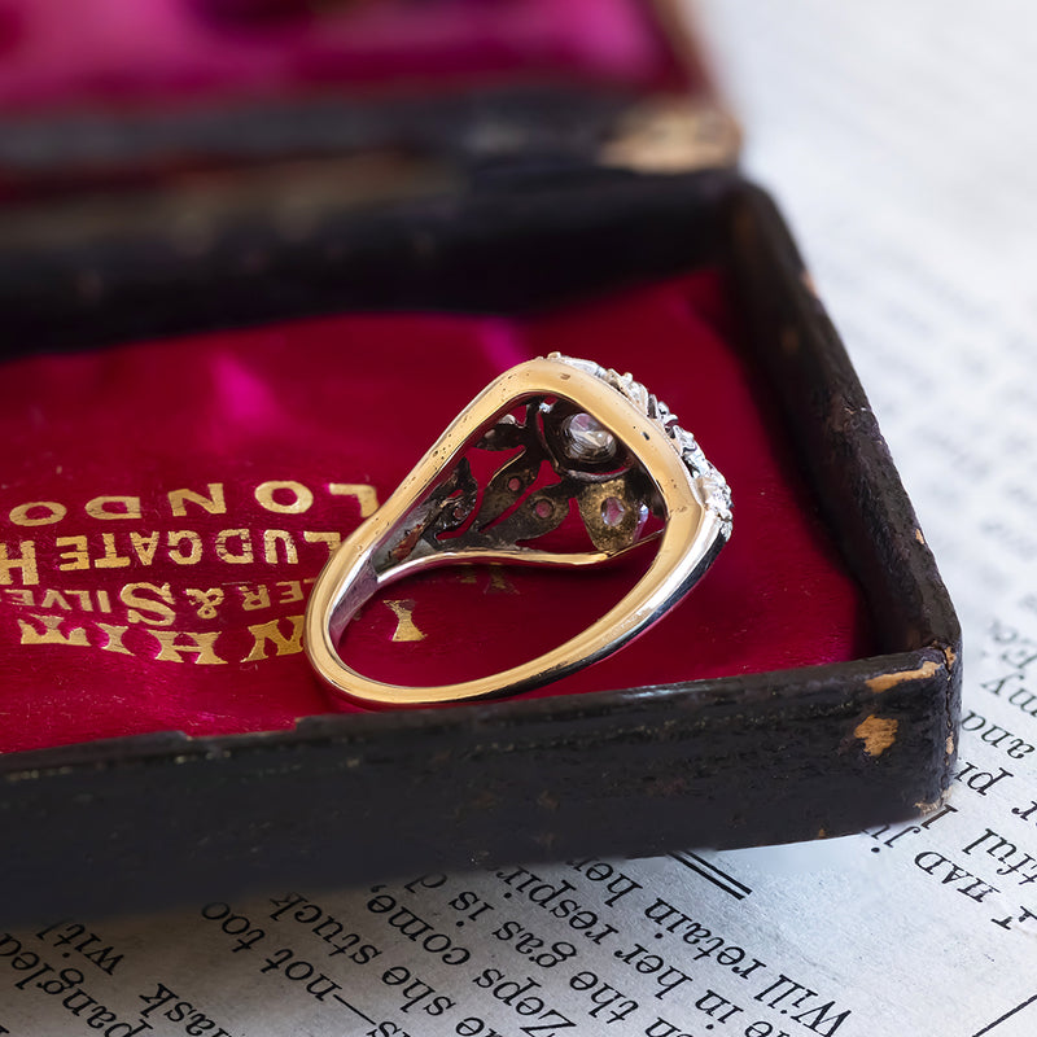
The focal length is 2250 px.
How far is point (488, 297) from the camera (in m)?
0.142
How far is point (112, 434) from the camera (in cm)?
12.6
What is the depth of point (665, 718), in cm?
9.8
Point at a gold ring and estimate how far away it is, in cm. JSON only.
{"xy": [526, 504], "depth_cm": 11.7}
